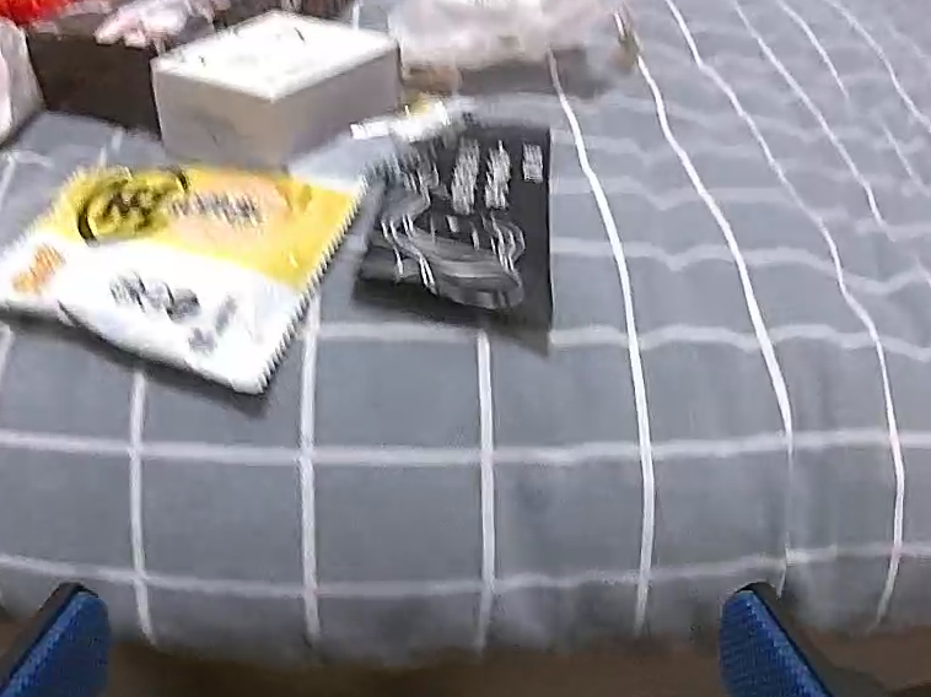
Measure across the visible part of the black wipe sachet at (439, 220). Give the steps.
Real size ≈ 5.7 cm
Endpoints: (377, 217), (548, 227)
Apparent size = sqrt((548 - 377)^2 + (227 - 217)^2) = 171 px
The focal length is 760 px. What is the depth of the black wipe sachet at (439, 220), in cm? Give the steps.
Distance = focal length * real size / apparent size = 760 * 5.7 / 171 = 25.3 cm
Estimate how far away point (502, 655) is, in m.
0.223
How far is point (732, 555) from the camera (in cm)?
20.9
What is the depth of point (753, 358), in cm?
22.6
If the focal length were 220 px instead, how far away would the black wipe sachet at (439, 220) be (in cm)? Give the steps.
Distance = focal length * real size / apparent size = 220 * 5.7 / 171 = 7.3 cm
